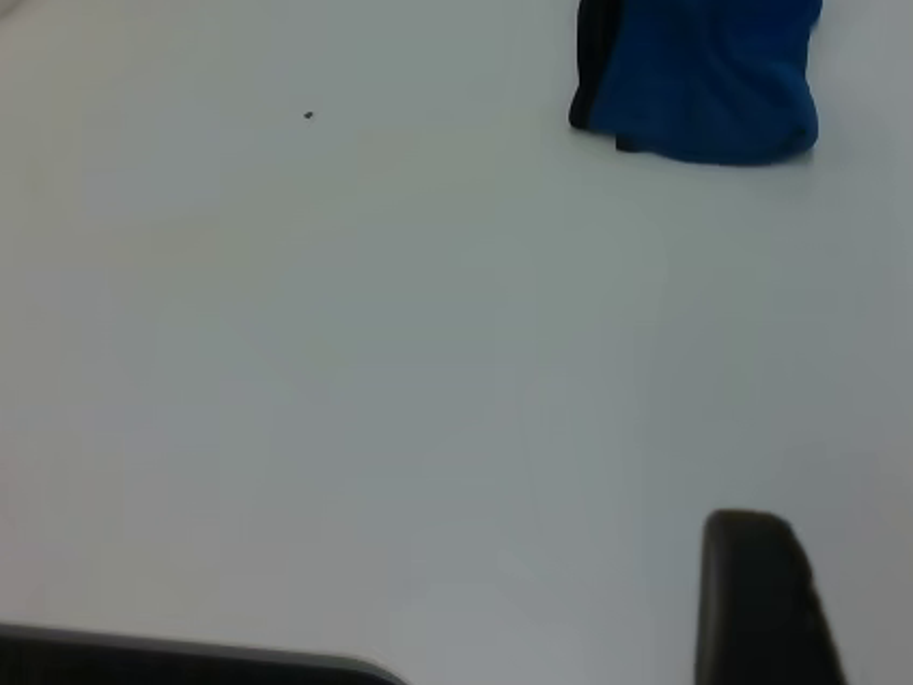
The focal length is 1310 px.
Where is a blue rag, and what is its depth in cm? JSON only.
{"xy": [694, 37], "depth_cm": 58.7}
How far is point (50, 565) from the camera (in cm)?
50.0
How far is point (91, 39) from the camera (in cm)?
62.6
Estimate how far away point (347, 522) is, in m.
0.501
